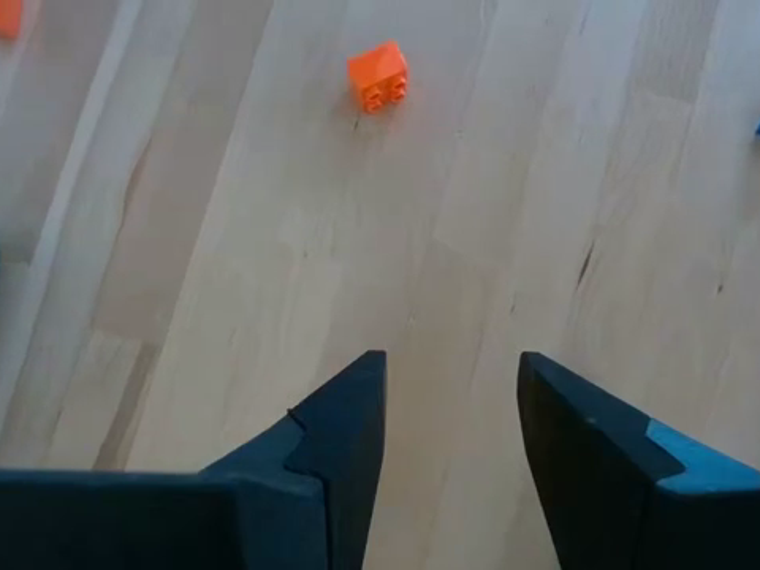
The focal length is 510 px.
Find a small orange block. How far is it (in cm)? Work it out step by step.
Location: (377, 68)
Edge pixels: (353, 88), (406, 66)
Size in pixels = √((406 - 353)² + (88 - 66)²) = 57 px
True size ≈ 3.5 cm
Distance from the camera = focal length · true size / size in pixels = 510 · 3.5 / 57 = 31.3 cm
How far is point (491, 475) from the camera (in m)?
0.317
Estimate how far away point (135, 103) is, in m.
0.325
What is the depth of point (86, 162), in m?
0.321
